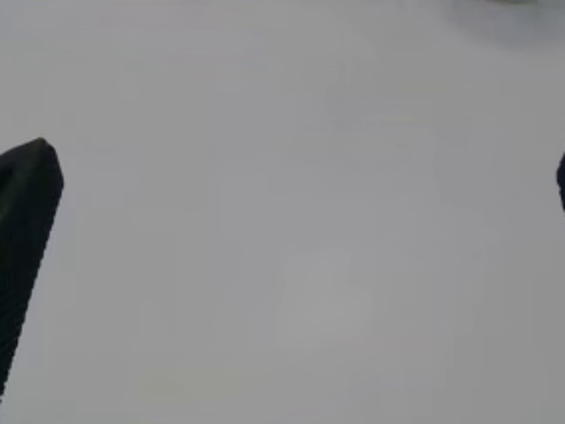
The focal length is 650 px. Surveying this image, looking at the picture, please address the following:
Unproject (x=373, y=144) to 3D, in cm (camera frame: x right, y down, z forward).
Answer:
(4.9, -3.7, 35.1)

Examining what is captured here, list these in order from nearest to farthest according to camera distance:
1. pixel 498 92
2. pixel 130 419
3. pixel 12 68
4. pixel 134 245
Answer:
pixel 130 419 → pixel 134 245 → pixel 12 68 → pixel 498 92

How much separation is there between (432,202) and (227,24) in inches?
7.44

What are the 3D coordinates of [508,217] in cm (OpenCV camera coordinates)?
(11.1, 0.3, 32.2)

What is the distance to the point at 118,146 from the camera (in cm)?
32.7

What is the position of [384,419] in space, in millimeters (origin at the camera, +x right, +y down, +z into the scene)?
(37, 76, 241)

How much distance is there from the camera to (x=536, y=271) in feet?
0.98

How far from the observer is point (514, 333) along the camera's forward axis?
0.900 feet

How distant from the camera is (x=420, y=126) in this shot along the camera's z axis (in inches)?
14.45

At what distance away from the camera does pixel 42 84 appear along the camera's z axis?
355 millimetres

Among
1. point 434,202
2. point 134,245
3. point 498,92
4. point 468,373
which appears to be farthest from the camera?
point 498,92

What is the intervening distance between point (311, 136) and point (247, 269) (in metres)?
0.10

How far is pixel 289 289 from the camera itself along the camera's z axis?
276mm

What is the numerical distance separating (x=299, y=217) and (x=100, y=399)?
122 mm

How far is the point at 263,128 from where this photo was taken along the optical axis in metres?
0.35

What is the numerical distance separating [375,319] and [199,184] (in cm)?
10.7

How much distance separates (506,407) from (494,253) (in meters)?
0.08

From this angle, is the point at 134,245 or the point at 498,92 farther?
the point at 498,92

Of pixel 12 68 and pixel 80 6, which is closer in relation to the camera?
pixel 12 68

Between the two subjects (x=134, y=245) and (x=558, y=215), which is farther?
(x=558, y=215)

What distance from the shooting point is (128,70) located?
0.37 meters

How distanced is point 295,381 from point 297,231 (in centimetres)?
7.6

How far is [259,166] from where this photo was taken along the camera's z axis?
12.95 inches
